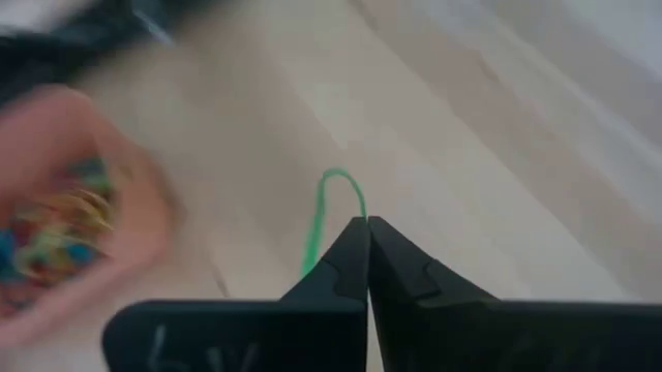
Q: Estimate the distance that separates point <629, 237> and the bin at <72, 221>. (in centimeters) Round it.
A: about 42 centimeters
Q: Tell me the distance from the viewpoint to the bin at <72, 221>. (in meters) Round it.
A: about 0.27 meters
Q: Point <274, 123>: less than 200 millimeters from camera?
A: no
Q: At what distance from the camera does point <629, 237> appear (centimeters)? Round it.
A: about 23 centimeters
